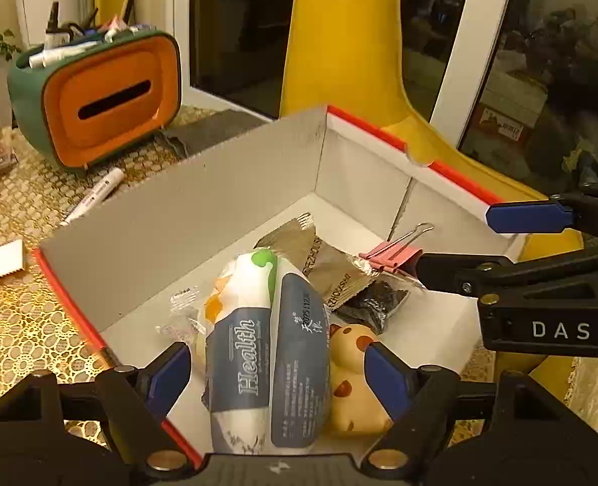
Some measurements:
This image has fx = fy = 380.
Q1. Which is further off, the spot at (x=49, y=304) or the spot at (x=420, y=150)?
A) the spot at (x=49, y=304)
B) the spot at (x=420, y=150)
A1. B

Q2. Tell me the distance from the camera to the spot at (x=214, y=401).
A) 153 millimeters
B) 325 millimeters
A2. A

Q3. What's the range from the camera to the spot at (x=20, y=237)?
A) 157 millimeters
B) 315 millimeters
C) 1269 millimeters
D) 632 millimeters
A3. B

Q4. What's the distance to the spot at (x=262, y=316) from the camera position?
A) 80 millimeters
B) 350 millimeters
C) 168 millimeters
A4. C

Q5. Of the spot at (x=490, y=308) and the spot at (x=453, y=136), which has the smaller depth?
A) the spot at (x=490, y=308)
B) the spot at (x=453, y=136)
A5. A

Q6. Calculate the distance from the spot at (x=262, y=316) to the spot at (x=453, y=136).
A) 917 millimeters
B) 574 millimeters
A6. A

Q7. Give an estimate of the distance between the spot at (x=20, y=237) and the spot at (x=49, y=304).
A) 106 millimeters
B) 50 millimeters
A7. A

